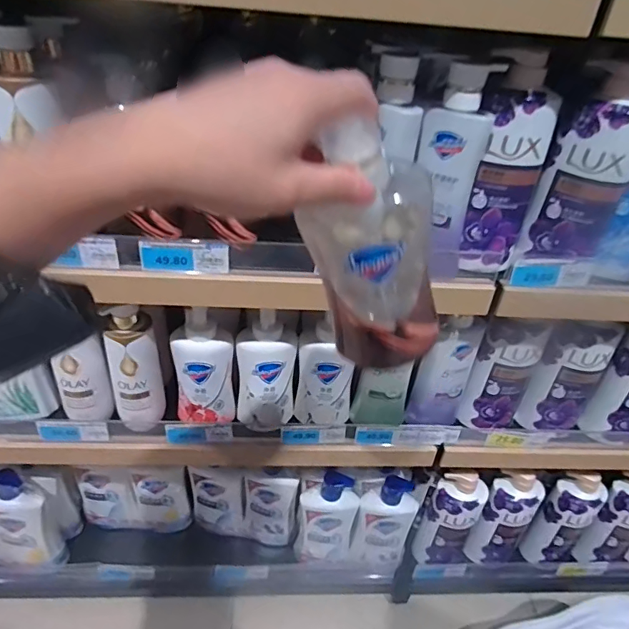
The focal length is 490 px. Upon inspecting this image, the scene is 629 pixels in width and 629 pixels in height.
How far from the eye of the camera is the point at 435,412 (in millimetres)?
784

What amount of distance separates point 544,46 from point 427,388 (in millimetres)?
457

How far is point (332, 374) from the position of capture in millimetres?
713

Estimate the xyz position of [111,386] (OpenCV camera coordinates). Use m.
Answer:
(-0.299, 0.105, 0.719)

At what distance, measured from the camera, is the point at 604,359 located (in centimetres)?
72.7

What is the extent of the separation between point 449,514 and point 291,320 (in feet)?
1.56

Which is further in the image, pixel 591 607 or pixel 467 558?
pixel 467 558

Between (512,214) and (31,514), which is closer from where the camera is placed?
(512,214)

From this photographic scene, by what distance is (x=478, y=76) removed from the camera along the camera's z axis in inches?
19.09

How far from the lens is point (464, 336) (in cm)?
70.1

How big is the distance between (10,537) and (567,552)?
3.510 ft

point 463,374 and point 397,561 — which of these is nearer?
point 463,374

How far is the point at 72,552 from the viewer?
1014 mm

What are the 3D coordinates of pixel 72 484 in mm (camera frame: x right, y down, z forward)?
(-474, 334, 960)

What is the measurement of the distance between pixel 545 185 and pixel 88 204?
0.52m

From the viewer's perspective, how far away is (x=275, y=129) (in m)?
0.23

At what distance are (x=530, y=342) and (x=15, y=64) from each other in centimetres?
70.4

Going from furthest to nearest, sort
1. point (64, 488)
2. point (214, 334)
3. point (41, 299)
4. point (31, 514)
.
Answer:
point (64, 488)
point (31, 514)
point (214, 334)
point (41, 299)

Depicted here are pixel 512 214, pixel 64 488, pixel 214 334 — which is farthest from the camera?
pixel 64 488

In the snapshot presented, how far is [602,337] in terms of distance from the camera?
697 mm

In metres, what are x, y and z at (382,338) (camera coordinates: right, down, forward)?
(0.052, 0.018, 0.370)

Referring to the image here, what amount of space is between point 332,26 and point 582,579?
45.76 inches

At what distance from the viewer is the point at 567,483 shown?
90.7 cm
